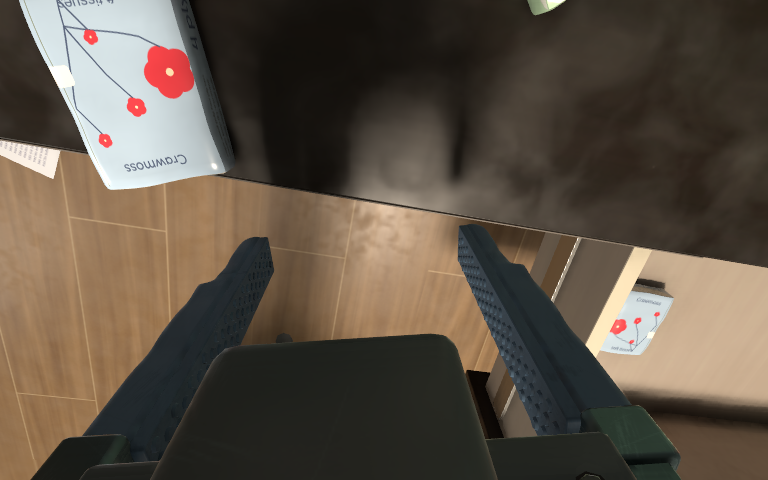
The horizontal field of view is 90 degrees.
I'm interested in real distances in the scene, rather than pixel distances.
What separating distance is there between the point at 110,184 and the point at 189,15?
8.2 centimetres

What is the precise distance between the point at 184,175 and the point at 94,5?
0.069m

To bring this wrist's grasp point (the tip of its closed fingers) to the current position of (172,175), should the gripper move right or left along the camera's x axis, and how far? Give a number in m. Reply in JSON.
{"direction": "left", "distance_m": 0.087}

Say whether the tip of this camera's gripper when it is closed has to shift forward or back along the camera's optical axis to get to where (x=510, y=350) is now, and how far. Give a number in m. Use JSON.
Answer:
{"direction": "back", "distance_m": 0.062}

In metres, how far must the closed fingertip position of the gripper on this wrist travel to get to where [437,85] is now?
0.085

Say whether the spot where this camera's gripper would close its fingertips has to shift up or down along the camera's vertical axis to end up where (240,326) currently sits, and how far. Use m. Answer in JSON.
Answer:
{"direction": "down", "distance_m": 0.025}

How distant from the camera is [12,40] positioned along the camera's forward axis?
16.8cm

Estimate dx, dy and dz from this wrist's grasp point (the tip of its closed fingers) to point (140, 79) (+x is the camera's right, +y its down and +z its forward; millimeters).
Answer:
(-91, -69, -11)

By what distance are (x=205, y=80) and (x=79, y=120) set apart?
5.5 centimetres

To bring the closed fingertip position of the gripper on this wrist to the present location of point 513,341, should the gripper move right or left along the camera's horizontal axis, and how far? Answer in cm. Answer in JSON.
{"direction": "right", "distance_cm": 4.3}

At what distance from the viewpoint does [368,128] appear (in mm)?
190

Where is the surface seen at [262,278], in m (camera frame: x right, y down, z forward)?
(-0.048, 0.015, 0.153)

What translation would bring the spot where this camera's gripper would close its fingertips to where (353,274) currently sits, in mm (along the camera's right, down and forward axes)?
(-52, 64, 591)

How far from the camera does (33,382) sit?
837mm

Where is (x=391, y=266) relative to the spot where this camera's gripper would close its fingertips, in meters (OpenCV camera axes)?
(0.023, 0.048, 0.588)

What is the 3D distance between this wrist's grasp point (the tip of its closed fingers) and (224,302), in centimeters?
6.6

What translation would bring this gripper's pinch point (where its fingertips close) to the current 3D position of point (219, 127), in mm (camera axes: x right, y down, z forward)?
(-67, -55, 8)

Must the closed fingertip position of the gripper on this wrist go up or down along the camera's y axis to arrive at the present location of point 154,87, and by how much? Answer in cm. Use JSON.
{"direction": "up", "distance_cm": 6.6}

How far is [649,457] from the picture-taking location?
2.58 inches

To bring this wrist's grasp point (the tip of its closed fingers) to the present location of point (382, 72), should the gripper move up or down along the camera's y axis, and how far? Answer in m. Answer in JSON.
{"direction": "up", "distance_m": 0.082}
